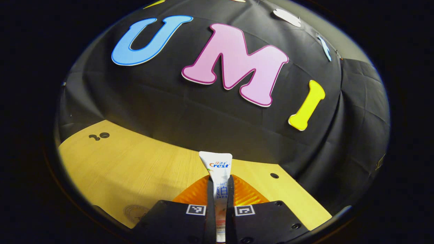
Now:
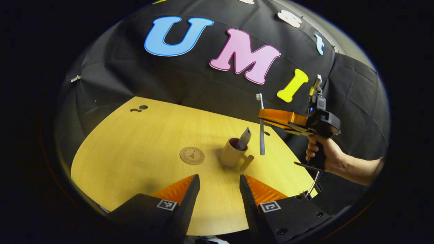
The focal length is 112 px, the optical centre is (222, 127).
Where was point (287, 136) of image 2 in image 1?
[297, 173]
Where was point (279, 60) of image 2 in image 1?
[288, 68]
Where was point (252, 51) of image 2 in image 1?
[248, 53]
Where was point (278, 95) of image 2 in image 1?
[289, 121]
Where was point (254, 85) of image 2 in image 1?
[256, 109]
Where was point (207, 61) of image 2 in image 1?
[179, 70]
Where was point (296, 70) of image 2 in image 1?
[311, 82]
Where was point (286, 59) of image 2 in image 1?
[296, 66]
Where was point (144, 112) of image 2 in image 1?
[102, 141]
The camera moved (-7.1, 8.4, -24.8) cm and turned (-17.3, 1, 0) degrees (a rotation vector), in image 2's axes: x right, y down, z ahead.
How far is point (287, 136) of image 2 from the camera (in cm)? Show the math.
In image 1: (297, 173)
Lens distortion: too large to triangulate
Estimated depth ≈ 97.0 cm
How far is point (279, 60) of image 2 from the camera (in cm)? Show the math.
In image 1: (288, 68)
Lens distortion: too large to triangulate
Estimated depth ≈ 51.8 cm
